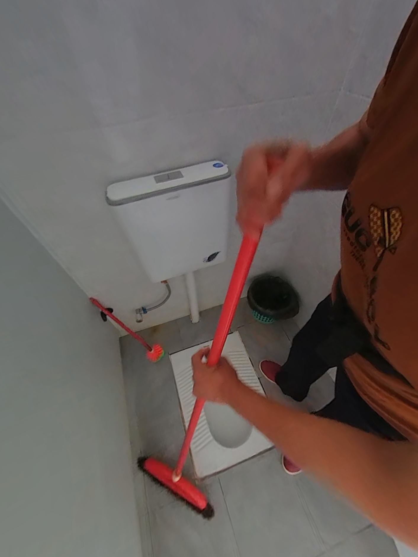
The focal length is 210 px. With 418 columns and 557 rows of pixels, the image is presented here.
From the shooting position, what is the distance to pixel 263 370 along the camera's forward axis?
1211 millimetres

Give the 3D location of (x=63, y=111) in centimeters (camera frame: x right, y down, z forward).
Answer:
(-32.8, -37.7, 48.0)

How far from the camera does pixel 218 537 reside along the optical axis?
865 mm

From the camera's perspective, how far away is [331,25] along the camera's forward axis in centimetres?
52.9

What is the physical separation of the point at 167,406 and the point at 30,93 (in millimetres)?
1355

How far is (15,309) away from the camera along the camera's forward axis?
3.440ft

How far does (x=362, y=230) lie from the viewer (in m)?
0.228

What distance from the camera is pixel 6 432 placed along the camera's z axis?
101.2 centimetres

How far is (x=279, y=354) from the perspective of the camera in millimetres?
1418

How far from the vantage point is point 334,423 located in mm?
281

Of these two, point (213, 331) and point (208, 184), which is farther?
point (213, 331)

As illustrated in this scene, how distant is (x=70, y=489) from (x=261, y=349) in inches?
46.48

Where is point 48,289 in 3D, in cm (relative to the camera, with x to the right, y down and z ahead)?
(-82.9, 5.8, 110.4)

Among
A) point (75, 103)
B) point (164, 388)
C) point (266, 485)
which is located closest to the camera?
point (75, 103)

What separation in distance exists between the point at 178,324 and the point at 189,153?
3.347 feet

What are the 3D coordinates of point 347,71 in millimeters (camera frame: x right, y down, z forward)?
(405, -606, 624)

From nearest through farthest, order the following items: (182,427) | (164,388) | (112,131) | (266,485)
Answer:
(112,131) < (266,485) < (182,427) < (164,388)

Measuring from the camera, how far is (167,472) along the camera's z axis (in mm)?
909

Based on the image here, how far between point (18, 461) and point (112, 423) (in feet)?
1.303

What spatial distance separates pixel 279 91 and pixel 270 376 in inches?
48.53

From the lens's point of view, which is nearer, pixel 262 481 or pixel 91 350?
pixel 262 481

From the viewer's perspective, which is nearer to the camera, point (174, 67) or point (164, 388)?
point (174, 67)

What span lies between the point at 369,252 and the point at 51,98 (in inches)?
24.99
